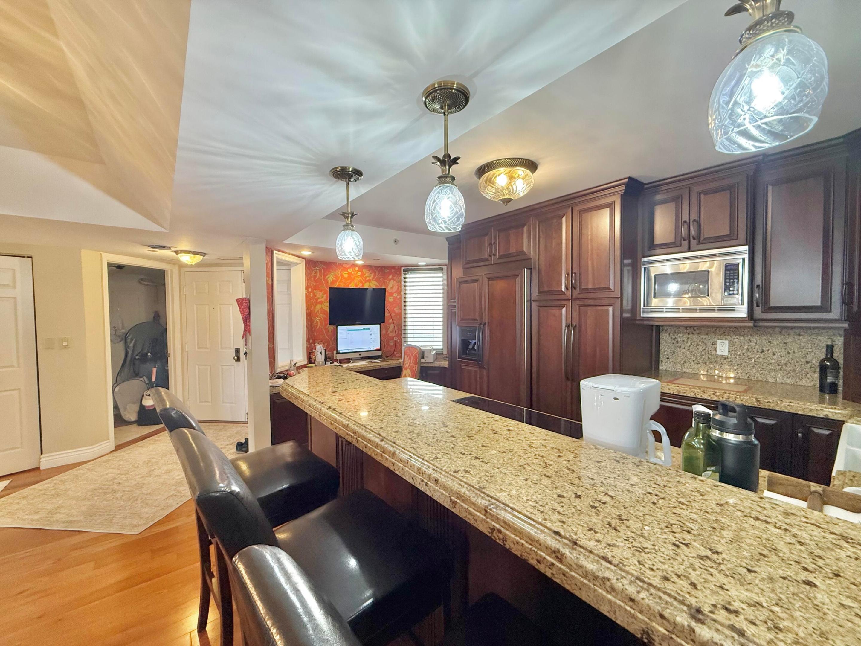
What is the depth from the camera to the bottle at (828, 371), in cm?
220.1
